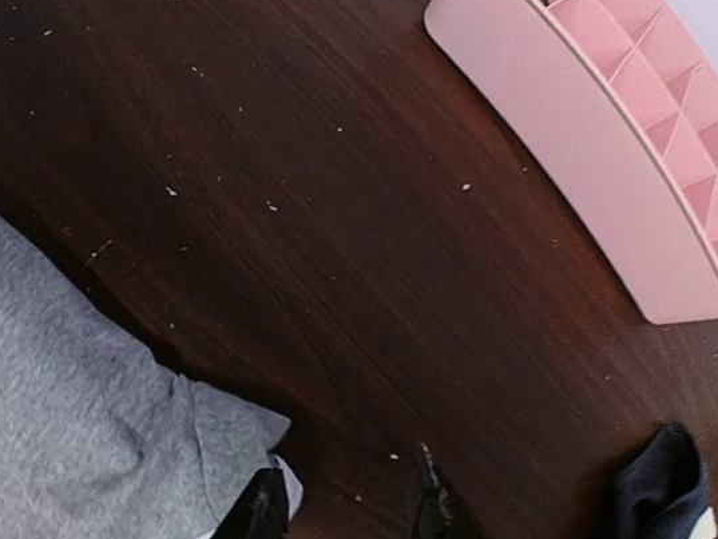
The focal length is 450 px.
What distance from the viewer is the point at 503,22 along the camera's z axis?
0.220m

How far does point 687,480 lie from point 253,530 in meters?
0.318

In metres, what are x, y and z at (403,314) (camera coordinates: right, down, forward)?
(0.021, 0.022, 0.220)

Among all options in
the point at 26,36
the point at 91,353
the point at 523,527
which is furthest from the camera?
the point at 523,527

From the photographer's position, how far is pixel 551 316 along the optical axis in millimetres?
257

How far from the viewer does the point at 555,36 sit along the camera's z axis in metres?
0.203

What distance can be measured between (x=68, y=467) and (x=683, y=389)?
0.412 meters

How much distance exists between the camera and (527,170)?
276 mm

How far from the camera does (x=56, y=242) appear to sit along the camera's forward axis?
0.167 meters

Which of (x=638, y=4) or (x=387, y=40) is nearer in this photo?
(x=387, y=40)

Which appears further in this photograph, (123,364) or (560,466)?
(560,466)

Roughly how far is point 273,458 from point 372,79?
20.5cm

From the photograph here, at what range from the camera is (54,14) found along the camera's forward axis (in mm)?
182

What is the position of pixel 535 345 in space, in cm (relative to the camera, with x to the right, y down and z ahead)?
(10.2, 4.5, 24.8)

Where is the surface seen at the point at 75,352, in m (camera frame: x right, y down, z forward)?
(-0.105, 0.032, 0.144)

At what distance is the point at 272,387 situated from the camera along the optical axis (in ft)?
0.624

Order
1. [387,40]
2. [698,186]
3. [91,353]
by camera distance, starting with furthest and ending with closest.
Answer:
1. [698,186]
2. [387,40]
3. [91,353]

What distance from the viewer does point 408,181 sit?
0.239 meters

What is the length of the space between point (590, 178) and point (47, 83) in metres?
0.310

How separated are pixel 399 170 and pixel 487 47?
0.096 m

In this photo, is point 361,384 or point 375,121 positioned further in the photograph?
point 375,121

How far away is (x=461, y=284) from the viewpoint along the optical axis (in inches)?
9.34

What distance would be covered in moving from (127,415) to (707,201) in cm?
38.5
